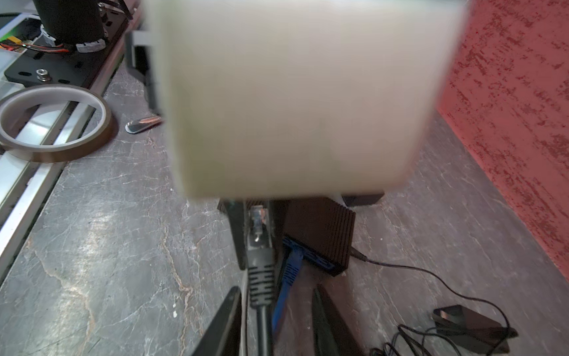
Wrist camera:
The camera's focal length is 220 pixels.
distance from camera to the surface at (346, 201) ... 12.1 in
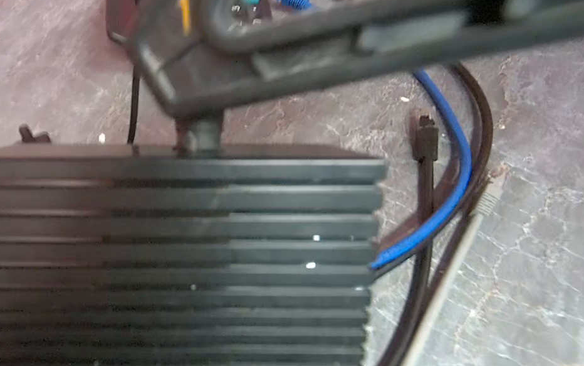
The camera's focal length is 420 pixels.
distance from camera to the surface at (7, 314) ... 2.2 in
